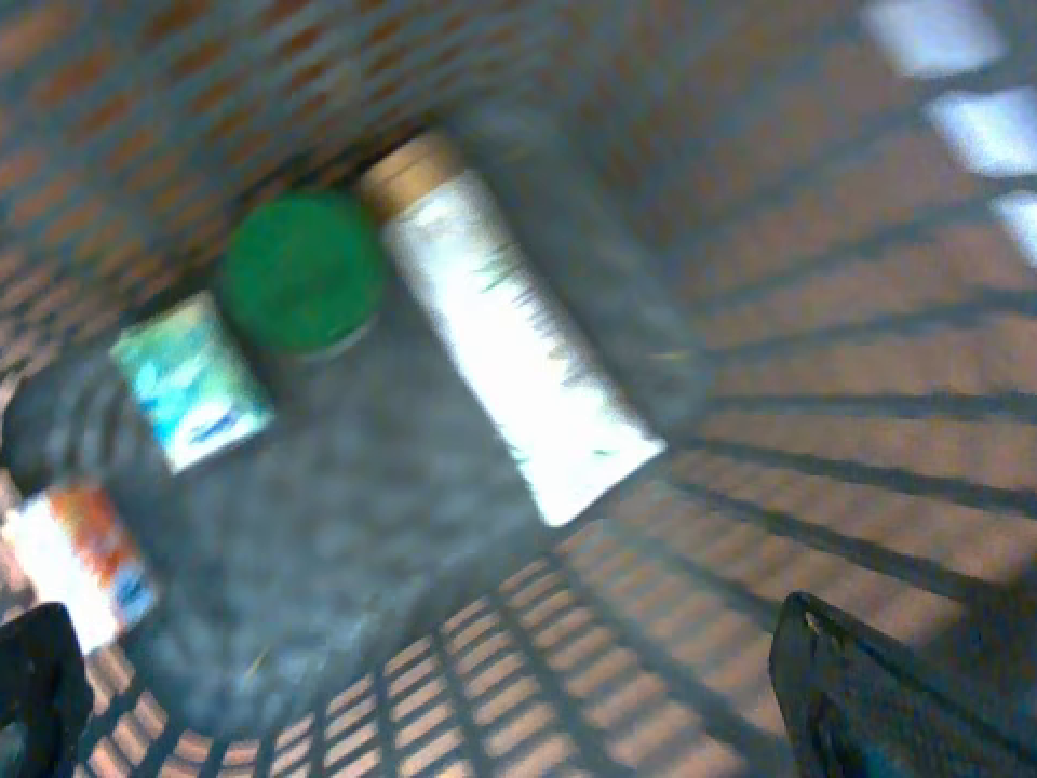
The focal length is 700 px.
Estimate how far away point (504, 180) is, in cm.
40.3
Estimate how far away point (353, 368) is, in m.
0.390
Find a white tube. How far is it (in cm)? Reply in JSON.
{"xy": [508, 325], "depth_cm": 35.5}
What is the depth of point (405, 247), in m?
0.359
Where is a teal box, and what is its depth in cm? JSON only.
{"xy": [189, 383], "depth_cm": 36.0}
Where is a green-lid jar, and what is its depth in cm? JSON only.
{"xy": [303, 273], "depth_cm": 31.0}
